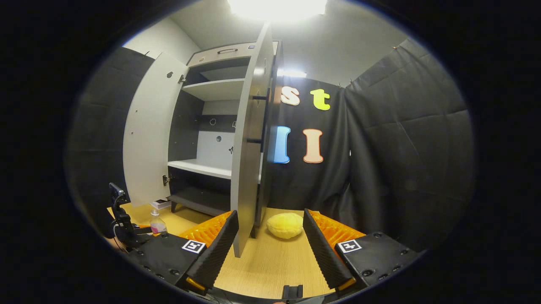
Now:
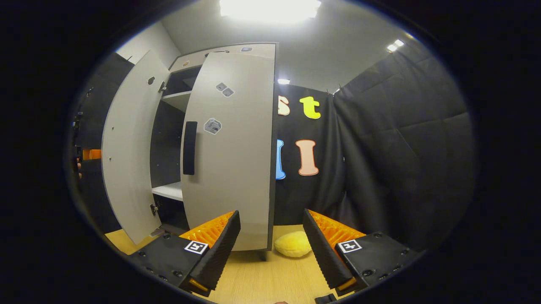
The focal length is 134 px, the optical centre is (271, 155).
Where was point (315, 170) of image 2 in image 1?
[320, 159]
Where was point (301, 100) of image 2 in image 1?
[311, 92]
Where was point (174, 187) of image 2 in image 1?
[189, 163]
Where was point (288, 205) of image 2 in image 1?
[289, 189]
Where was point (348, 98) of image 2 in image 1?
[357, 92]
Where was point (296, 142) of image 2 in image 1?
[304, 131]
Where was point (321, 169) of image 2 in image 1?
[326, 158]
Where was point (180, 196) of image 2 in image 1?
[194, 170]
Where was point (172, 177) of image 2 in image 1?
[188, 154]
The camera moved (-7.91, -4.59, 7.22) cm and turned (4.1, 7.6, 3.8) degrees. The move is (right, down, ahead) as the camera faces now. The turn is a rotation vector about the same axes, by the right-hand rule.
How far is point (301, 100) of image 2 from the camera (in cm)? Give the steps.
Same point in image 1: (311, 92)
Lens distortion: too large to triangulate
Depth ≈ 104.1 cm
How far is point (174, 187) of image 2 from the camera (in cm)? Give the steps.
Same point in image 1: (189, 163)
Lens distortion: too large to triangulate
Depth ≈ 46.9 cm
